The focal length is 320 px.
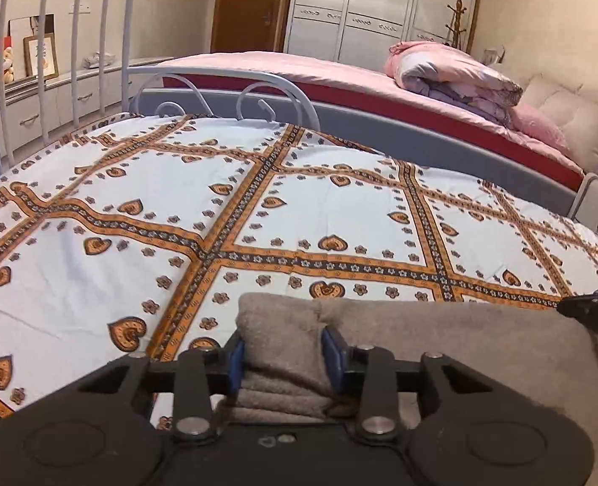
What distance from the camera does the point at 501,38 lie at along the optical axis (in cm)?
211.9

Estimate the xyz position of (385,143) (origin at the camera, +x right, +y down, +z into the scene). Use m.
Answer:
(0.290, -0.337, 1.001)

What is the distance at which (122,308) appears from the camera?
183mm

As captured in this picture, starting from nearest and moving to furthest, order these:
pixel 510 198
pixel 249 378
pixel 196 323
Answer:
pixel 249 378
pixel 196 323
pixel 510 198

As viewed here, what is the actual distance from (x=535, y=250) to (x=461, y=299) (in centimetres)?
23.0

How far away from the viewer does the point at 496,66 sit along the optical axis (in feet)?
6.688

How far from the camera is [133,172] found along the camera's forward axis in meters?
0.331

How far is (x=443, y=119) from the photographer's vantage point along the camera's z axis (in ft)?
3.209

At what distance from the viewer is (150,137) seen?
433mm

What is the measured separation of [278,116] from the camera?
596 millimetres

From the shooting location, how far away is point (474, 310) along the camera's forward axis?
7.45 inches

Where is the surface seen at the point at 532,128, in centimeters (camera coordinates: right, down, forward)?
(107.1, -54.0, 108.1)

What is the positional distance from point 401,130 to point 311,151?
643 mm

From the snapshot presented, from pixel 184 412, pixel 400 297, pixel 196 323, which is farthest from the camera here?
pixel 400 297

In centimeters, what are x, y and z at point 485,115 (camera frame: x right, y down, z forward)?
(78.0, -54.1, 107.0)

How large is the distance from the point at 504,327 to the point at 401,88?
1.222m

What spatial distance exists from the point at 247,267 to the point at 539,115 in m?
1.643

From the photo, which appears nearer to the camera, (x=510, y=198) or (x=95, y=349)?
(x=95, y=349)

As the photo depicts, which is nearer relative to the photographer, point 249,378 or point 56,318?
point 249,378

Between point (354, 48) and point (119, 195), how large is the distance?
353.3cm

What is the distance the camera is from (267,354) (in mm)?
125

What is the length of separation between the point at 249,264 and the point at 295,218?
81mm
